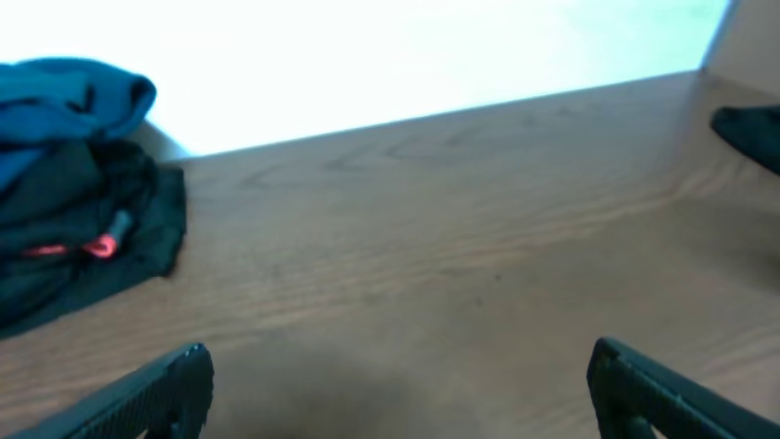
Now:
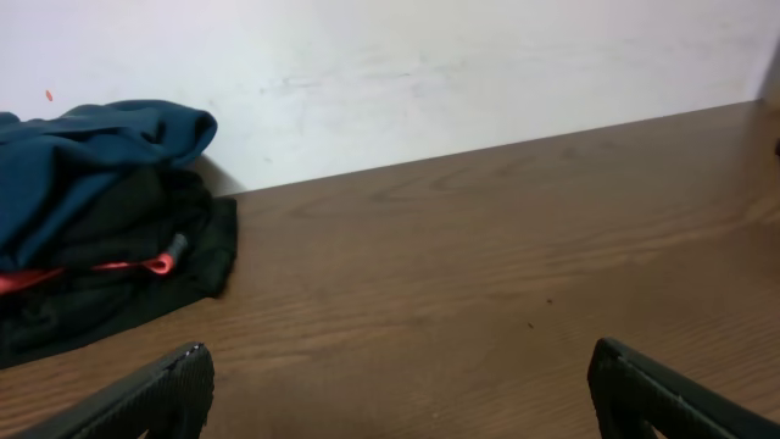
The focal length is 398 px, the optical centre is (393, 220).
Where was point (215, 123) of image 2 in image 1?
[153, 88]
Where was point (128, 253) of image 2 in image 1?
[63, 236]
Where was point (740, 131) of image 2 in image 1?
[681, 102]
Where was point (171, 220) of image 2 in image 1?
[109, 197]
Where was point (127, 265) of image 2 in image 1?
[63, 248]
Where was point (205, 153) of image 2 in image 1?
[145, 118]
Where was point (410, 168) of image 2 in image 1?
[366, 134]
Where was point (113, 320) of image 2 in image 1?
[53, 305]
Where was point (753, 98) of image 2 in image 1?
[697, 67]
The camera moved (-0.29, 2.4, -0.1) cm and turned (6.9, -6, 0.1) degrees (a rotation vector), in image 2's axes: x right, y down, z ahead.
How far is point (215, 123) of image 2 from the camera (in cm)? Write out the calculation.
In image 1: (153, 88)
Lens distortion: small
With the camera's turn undone = (153, 88) rotated by (-6.9, 6, -0.1) degrees = (213, 145)
Shift in y = 145 - 123 = 22 px
Pixels from centre = 145 - 220 = -75 px
Depth = (focal length · move down - pixels from centre · move ahead) / shift = (398 · 2.4 - (-75) · (-0.1)) / 22 = (955.2 - 7.5) / 22 = 947.7 / 22 = 43.1 cm
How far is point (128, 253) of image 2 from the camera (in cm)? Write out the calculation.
In image 1: (63, 236)
Lens distortion: small
With the camera's turn undone = (63, 236) rotated by (-6.9, 6, -0.1) degrees = (125, 282)
Shift in y = 282 - 253 = 29 px
Pixels from centre = 282 - 220 = 62 px
Depth = (focal length · move down - pixels from centre · move ahead) / shift = (398 · 2.4 - 62 · (-0.1)) / 29 = (955.2 - (-6.2)) / 29 = 961.4 / 29 = 33.2 cm
